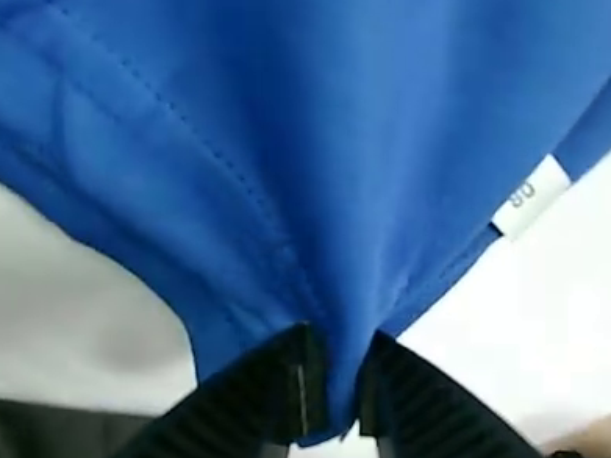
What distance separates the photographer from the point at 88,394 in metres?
0.16

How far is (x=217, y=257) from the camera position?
0.13 m

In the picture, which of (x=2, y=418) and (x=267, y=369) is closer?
(x=267, y=369)

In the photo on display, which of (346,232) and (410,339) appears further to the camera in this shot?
(410,339)

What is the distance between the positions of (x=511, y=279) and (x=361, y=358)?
0.169 ft

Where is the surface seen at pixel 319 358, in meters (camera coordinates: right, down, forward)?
(0.003, 0.023, 0.126)

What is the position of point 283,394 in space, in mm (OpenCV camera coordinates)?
(-3, 26, 110)

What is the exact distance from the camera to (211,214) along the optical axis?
0.13m

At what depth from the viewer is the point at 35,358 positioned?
6.13 inches

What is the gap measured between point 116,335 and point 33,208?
0.03 m

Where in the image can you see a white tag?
(530, 196)

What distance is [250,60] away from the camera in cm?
11.8

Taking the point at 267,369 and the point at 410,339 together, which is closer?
the point at 267,369

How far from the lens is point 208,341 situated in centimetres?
14.5

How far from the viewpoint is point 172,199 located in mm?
129

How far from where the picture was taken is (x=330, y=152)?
0.391ft

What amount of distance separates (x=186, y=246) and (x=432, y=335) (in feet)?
0.23

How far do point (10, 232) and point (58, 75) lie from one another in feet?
0.11
